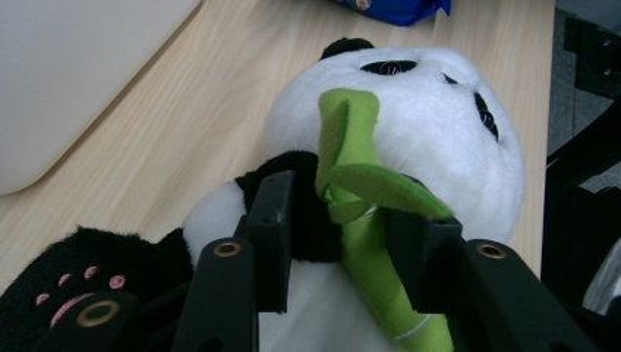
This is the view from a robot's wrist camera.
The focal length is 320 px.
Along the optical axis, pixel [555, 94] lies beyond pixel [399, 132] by 975 millimetres.
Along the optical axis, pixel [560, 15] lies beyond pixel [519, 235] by 979 millimetres.
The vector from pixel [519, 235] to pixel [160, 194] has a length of 255 millimetres.
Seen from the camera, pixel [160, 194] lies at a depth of 221 millimetres.
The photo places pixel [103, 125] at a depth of 237 millimetres.
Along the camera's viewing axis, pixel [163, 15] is 239 millimetres out.
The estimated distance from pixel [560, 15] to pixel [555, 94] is 376 millimetres.
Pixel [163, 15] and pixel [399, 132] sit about 225 millimetres from each other.
